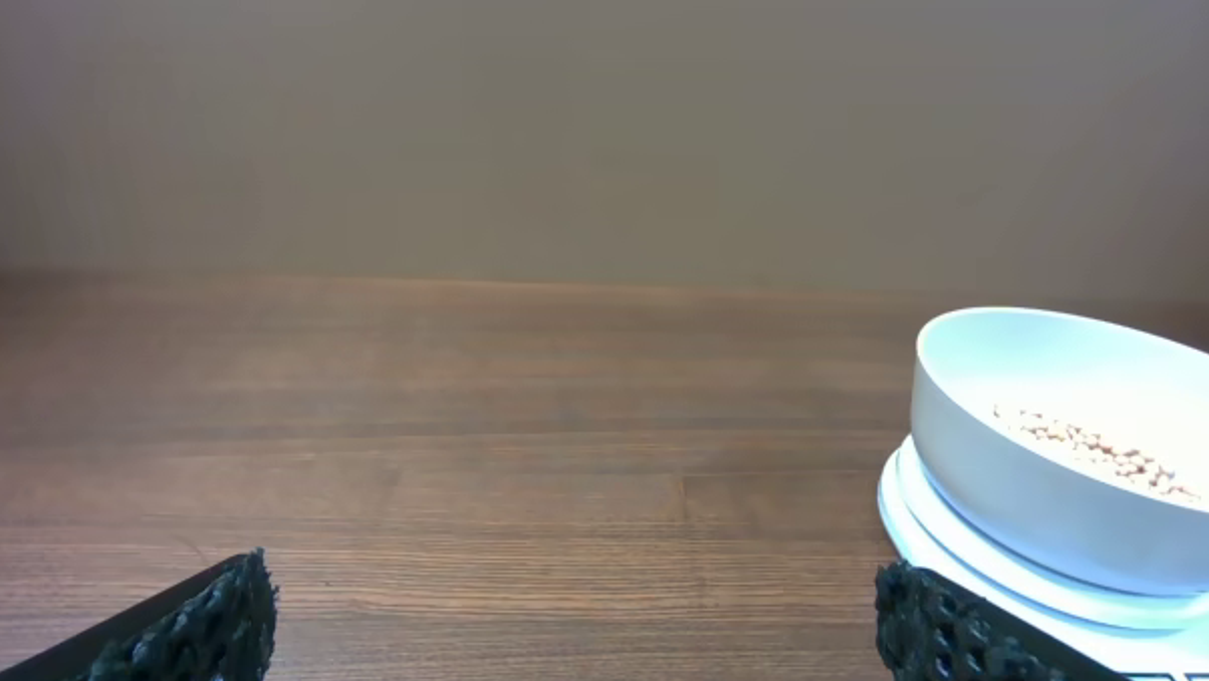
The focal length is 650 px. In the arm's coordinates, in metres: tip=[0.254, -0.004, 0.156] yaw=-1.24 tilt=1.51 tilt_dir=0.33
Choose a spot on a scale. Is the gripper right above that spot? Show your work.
Scale: pixel (1155, 635)
Spot straight below the gripper: below the picture
Gap right in the picture ≈ 0.242 m
Gap up in the picture ≈ 0.113 m
Picture right, in the arm's axes = (cos(yaw), sin(yaw)) = (cos(-1.24), sin(-1.24)) = (0.325, -0.946)
Picture up, in the arm's axes = (-sin(yaw), cos(yaw)) = (0.946, 0.325)
Move = gap right · picture right + gap up · picture up = 0.242 · (0.325, -0.946) + 0.113 · (0.946, 0.325) = (0.186, -0.192) m
New position = tip + move = (0.254, -0.004) + (0.186, -0.192) = (0.440, -0.196) m
Length of the move = √(0.186² + (-0.192)²) = 0.267 m
Lined up (within 0.02 m)? 0.267 ≥ 0.02, so no
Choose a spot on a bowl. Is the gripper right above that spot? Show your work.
Bowl: pixel (1083, 370)
Spot straight below the gripper: below the picture
Gap right in the picture ≈ 0.275 m
Gap up in the picture ≈ 0.242 m
Picture right, in the arm's axes = (cos(yaw), sin(yaw)) = (cos(-1.24), sin(-1.24)) = (0.325, -0.946)
Picture up, in the arm's axes = (-sin(yaw), cos(yaw)) = (0.946, 0.325)
Move = gap right · picture right + gap up · picture up = 0.275 · (0.325, -0.946) + 0.242 · (0.946, 0.325) = (0.318, -0.181) m
New position = tip + move = (0.254, -0.004) + (0.318, -0.181) = (0.572, -0.185) m
Length of the move = √(0.318² + (-0.181)²) = 0.366 m
Lined up (within 0.02 m)? 0.366 ≥ 0.02, so no
